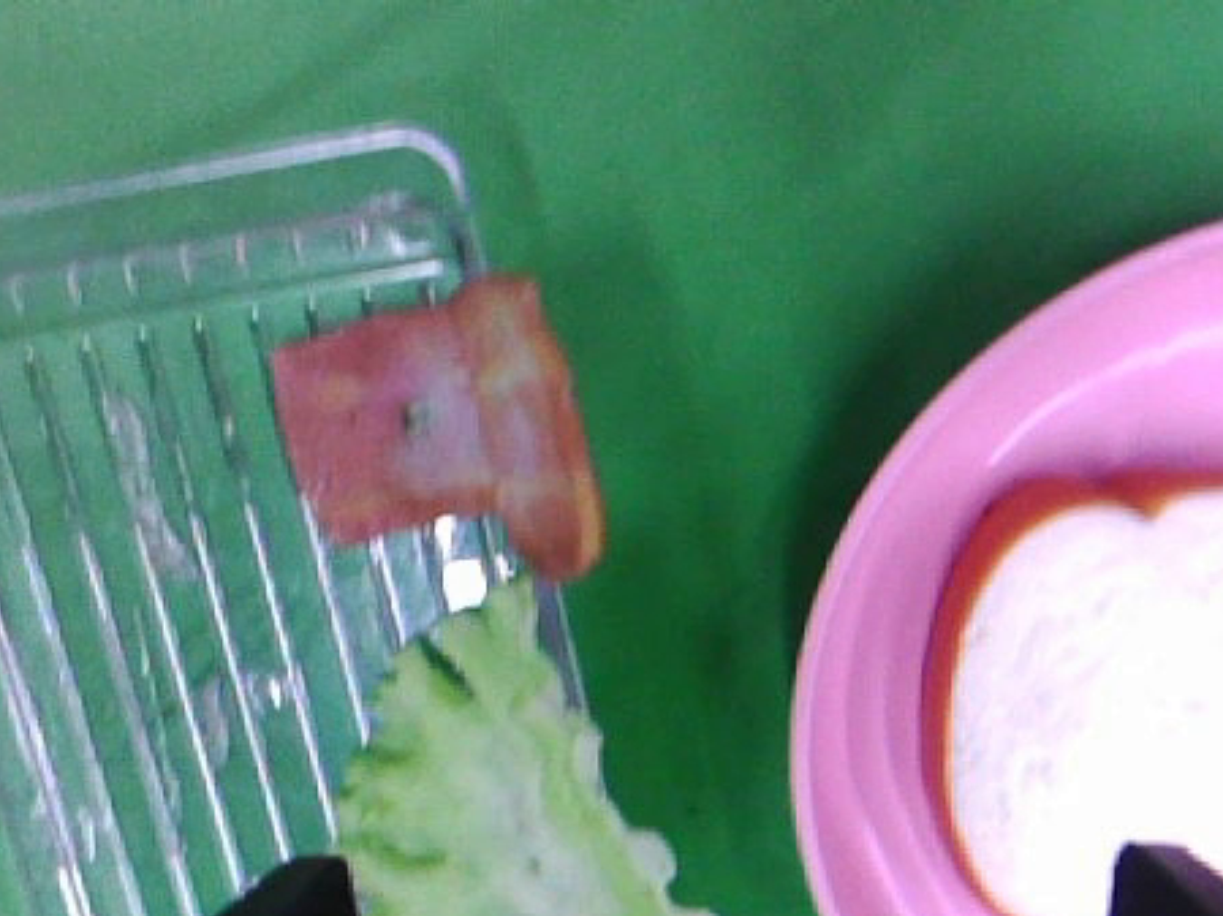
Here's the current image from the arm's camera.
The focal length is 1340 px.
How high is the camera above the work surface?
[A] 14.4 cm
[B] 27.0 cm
B
